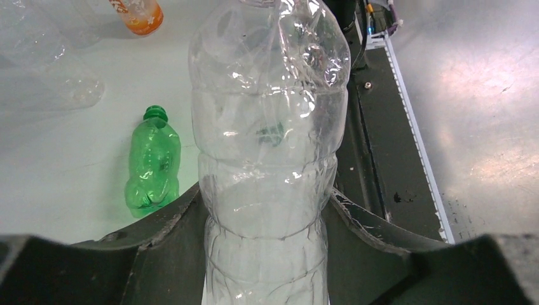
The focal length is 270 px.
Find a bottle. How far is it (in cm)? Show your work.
Pixel: (152, 185)
Opposite edges: (129, 161), (179, 162)
Apparent span = √((179 - 129)² + (162 - 161)²) = 50 px
Actual span ≈ 5.6 cm
Distance = focal length · actual span / apparent span = 270 · 5.6 / 50 = 30.2 cm
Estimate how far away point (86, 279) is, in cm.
4.8
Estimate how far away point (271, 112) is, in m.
0.096
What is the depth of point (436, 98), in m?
0.378
